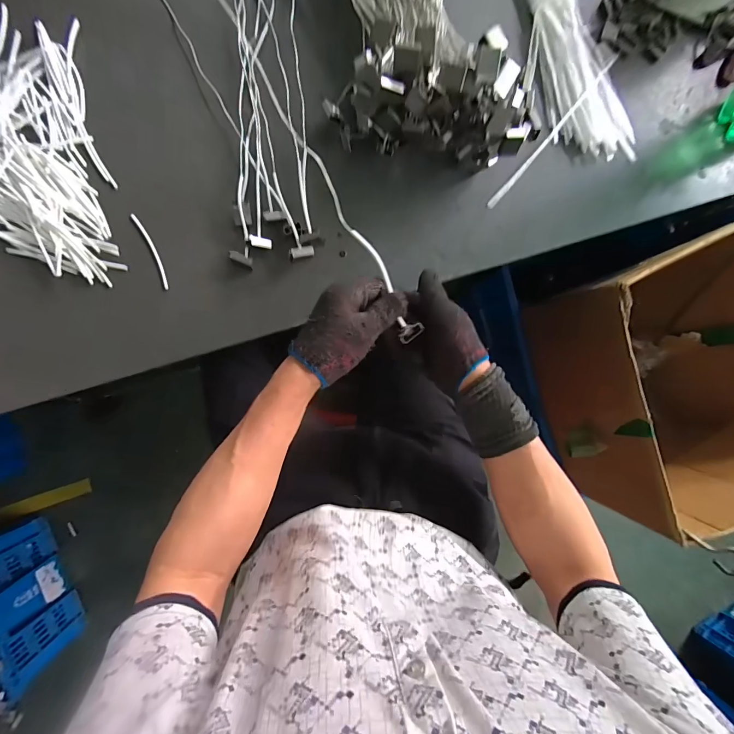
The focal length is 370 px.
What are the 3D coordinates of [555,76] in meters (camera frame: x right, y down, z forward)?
(0.324, -0.501, 0.646)

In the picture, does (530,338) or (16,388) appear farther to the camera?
(530,338)

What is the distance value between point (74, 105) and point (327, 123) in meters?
0.38

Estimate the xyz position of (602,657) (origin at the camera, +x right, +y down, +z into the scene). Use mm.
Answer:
(182, 225, 290)

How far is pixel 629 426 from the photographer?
2.171ft

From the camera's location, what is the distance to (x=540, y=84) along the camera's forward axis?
0.65 metres

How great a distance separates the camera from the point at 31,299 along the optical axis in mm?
548

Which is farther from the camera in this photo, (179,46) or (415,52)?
(179,46)

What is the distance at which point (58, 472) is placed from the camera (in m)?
1.27

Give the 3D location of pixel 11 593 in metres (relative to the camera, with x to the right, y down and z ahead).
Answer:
(-1.006, 0.642, 1.060)

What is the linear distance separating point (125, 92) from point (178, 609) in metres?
0.71

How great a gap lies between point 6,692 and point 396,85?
1622 millimetres

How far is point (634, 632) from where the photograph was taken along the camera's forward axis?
29.8 centimetres

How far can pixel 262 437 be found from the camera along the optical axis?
370 millimetres

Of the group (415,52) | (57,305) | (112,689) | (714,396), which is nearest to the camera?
(112,689)

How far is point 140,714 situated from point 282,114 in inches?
27.17

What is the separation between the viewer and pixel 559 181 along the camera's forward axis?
2.137 ft

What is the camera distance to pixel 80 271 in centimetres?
54.2

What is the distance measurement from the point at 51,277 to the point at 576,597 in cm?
75.5

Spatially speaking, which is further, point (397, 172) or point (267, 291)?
point (397, 172)

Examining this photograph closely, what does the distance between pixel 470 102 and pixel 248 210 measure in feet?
1.10

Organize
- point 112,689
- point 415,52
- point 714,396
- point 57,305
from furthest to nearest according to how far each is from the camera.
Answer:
point 714,396 → point 57,305 → point 415,52 → point 112,689

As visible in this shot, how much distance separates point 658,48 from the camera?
68.5 centimetres
